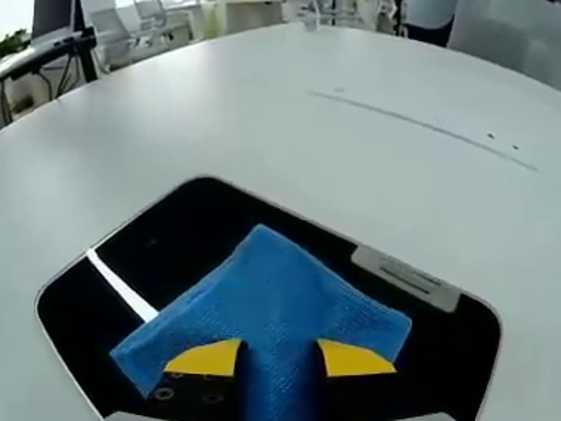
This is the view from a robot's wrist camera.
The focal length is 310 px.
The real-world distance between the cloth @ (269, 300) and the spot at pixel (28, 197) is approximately 272 mm.
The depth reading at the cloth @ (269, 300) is 130 mm.
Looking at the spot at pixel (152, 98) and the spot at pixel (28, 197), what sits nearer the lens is the spot at pixel (28, 197).
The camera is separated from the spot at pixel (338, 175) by 244 mm.
